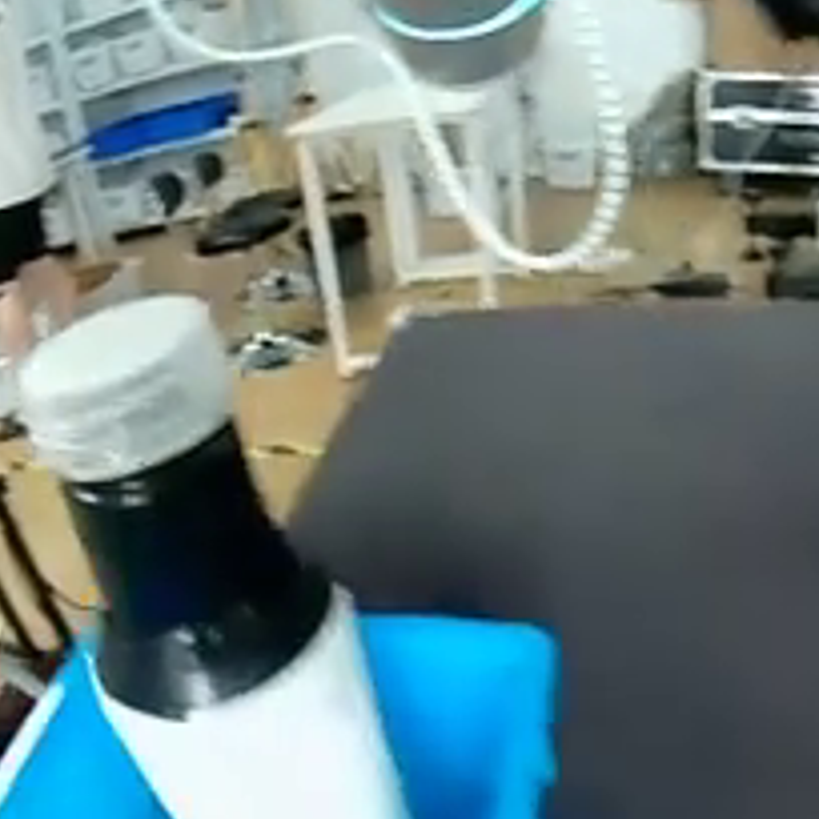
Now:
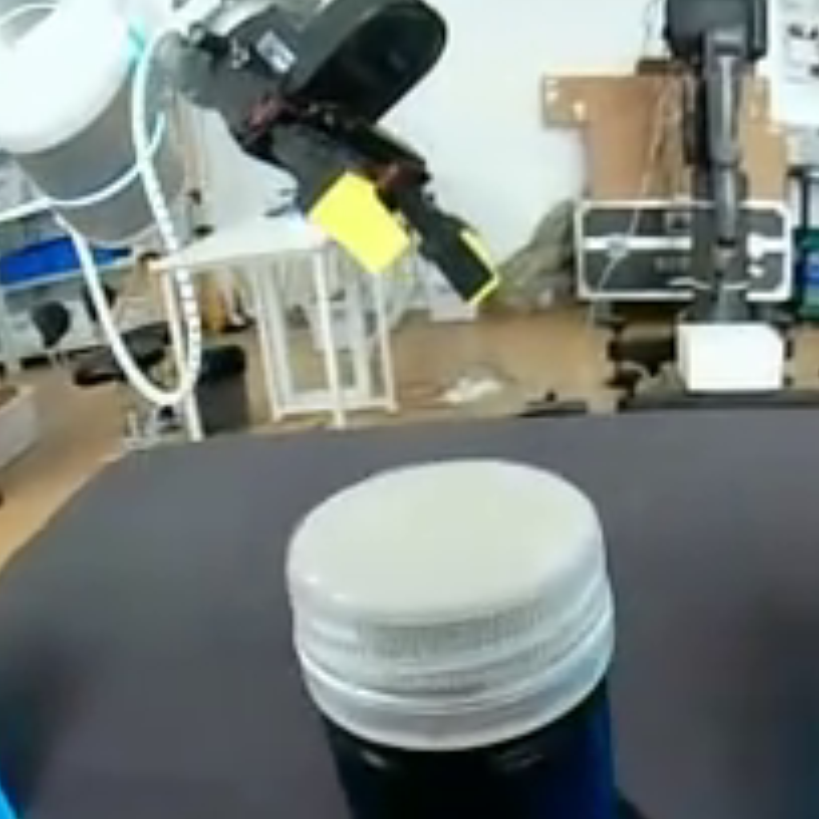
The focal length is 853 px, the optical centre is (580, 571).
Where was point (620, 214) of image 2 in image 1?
[752, 87]
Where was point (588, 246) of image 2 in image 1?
[713, 118]
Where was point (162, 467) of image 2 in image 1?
[481, 340]
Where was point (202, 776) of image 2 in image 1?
[764, 703]
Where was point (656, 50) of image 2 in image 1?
out of view
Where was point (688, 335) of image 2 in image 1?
out of view
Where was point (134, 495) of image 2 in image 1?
[464, 371]
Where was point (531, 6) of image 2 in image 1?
out of view
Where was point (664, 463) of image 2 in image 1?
out of view
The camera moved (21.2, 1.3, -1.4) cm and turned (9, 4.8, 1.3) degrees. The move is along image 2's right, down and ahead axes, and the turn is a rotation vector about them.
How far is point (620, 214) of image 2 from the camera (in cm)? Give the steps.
Same point in image 1: (752, 87)
Lens distortion: too large to triangulate
Depth by eye ≈ 339.7 cm
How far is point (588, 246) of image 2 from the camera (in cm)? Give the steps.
Same point in image 1: (713, 118)
Lens distortion: too large to triangulate
Depth by eye ≈ 342.8 cm
